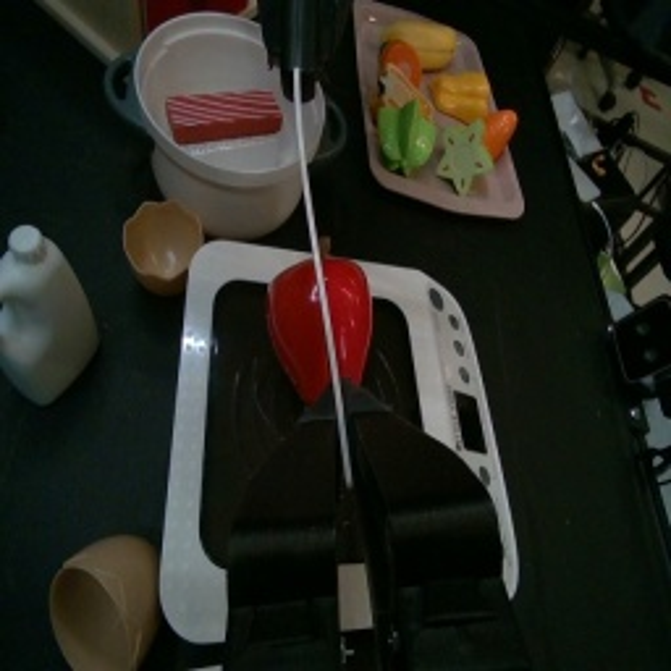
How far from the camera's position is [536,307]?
0.293 meters

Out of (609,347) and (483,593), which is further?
(609,347)

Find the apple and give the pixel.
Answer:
(302, 328)

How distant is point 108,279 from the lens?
0.216 meters

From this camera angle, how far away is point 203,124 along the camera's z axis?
9.47 inches

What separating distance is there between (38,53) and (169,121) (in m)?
0.109

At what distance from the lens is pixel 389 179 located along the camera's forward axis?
29.4cm

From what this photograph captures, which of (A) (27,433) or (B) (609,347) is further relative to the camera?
(B) (609,347)

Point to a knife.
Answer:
[313, 210]

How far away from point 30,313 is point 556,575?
0.857ft

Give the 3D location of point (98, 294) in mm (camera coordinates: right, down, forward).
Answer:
(-123, -17, 211)

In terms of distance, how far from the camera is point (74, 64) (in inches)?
10.64

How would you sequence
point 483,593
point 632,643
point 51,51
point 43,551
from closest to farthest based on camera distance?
1. point 483,593
2. point 43,551
3. point 632,643
4. point 51,51

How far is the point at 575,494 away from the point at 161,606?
8.80 inches

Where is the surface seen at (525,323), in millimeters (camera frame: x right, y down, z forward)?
(131, -8, 283)

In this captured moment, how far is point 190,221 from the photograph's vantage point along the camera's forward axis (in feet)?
0.713

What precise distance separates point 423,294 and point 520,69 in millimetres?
321

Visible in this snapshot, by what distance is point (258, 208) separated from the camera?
22.5 cm

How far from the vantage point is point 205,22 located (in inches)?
9.75

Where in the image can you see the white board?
(197,420)
